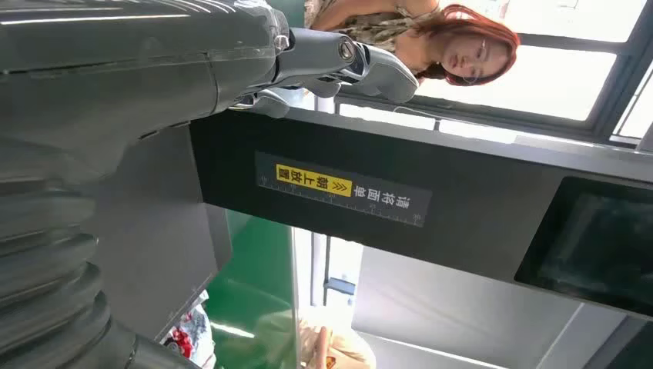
how far away is the point at column 413, row 38 from the camera in this shot
(Unit: cm)
~94.5 centimetres

